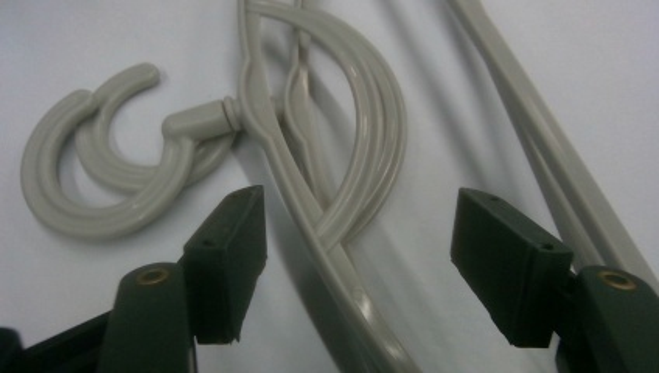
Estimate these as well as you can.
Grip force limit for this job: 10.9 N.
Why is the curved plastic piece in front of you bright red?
It isn't red; the curved plastic piece is grey.
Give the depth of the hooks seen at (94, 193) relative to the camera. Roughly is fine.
13 centimetres
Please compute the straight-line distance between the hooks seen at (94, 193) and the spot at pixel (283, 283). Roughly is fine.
8 centimetres
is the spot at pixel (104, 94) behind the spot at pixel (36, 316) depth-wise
Yes
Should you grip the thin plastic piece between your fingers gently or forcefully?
Gently
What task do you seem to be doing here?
Picking up a plastic hanger
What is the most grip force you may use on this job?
10.9 N
